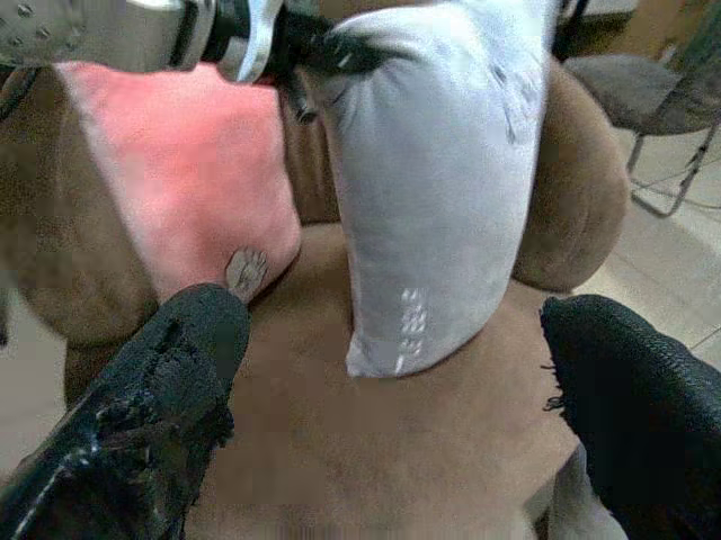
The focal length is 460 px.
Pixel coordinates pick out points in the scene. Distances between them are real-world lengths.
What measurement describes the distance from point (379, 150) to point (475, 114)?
0.094 m

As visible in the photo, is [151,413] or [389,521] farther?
[389,521]

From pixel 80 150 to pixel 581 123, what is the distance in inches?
25.11

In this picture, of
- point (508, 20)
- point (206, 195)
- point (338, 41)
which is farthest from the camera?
point (206, 195)

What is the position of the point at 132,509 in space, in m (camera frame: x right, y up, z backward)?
(-0.032, -0.034, -0.064)

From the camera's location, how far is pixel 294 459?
47.3cm

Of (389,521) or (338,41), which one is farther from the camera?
(389,521)

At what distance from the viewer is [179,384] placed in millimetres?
71

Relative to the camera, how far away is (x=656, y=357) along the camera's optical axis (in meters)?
0.072

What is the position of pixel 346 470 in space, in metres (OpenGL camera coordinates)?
(-0.016, -0.209, -0.472)

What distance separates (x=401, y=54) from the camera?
0.367 metres

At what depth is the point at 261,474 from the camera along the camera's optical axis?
0.463 m

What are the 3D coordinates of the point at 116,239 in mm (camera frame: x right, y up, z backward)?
(-281, 33, -523)

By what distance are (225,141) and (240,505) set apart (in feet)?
1.259

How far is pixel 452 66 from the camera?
1.269ft

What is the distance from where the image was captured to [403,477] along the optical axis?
47.9cm

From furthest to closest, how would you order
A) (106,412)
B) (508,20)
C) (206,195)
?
1. (206,195)
2. (508,20)
3. (106,412)

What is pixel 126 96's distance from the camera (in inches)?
17.21

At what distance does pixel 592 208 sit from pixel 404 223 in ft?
1.179

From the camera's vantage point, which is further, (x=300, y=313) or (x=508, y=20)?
(x=300, y=313)

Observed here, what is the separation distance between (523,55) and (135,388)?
1.518 feet

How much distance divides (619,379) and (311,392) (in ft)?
1.556

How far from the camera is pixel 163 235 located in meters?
0.494
